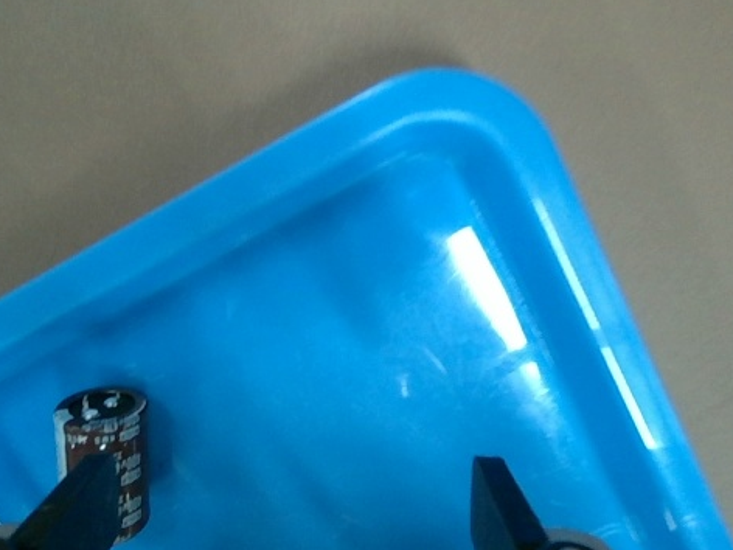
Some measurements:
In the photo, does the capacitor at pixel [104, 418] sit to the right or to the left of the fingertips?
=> Left.
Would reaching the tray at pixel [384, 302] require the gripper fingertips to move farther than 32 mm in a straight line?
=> Yes.
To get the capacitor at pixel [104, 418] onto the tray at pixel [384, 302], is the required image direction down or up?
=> Up.
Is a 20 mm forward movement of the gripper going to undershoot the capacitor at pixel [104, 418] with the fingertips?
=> Yes.
